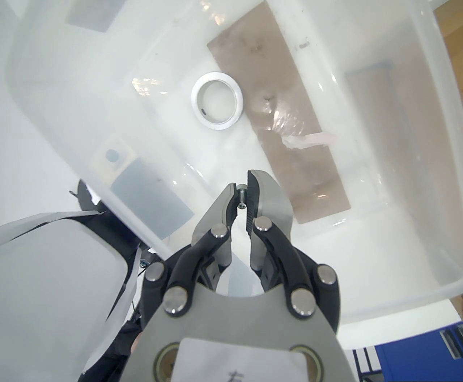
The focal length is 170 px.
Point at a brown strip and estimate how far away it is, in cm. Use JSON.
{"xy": [285, 119], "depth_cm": 16.7}
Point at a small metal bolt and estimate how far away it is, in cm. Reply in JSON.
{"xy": [241, 198], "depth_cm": 12.2}
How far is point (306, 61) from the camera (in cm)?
14.4
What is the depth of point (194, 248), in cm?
7.8
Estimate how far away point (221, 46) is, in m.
0.149
